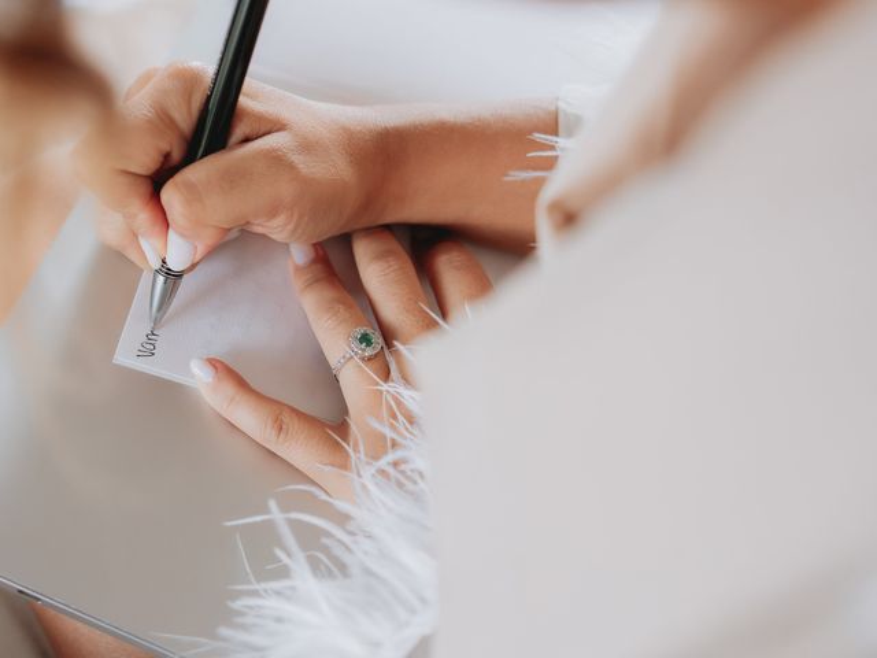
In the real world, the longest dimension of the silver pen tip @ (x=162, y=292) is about 25 mm.
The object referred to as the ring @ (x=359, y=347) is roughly 24 mm long.
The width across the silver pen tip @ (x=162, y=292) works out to 9 mm.
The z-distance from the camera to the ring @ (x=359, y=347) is 542 mm.
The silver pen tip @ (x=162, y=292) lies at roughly 531 mm from the camera.
